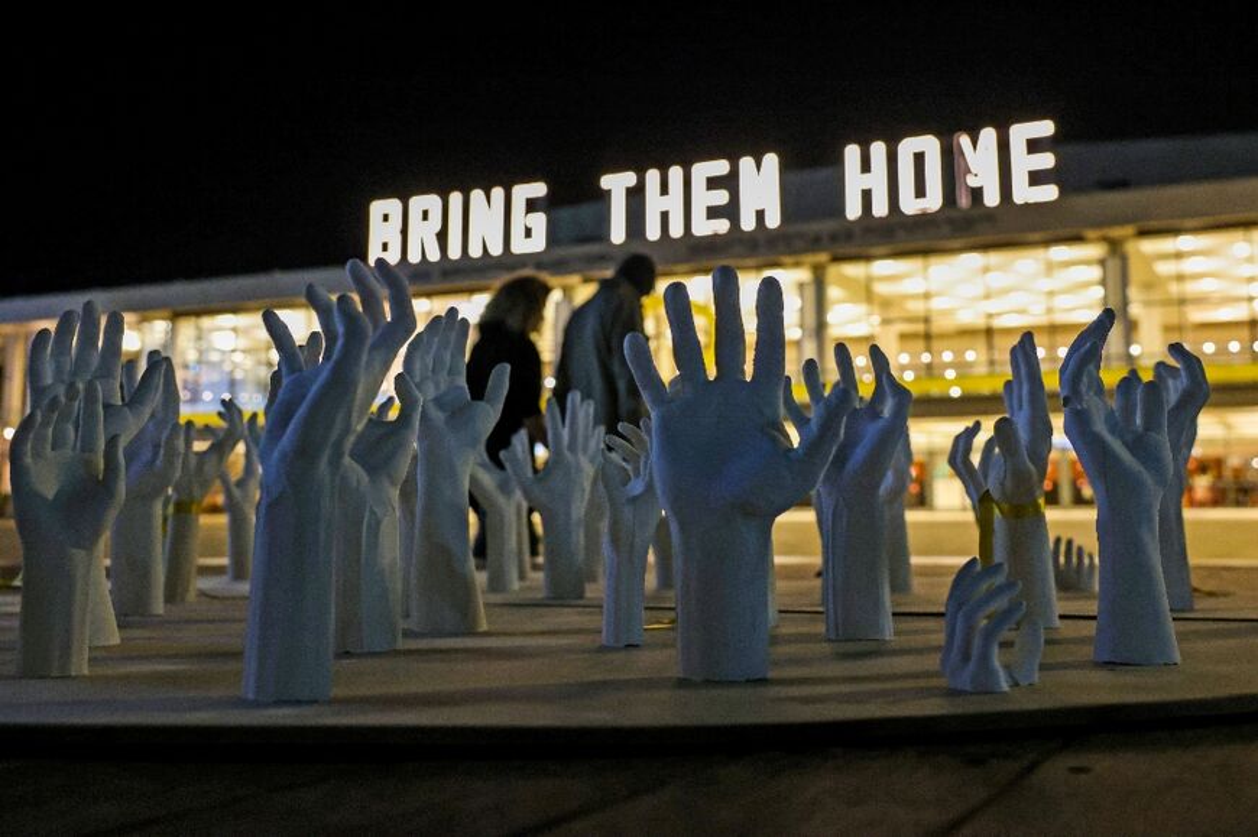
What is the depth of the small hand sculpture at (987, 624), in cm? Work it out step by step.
Opposite edges: (976, 557), (976, 693)
True size ~ 38.5 cm
Size in the image = 693 - 557 = 136 px
Focal length ~ 1150 px
Depth = focal length * true size / size in the image = 1150 * 38.5 / 136 = 325.6 cm
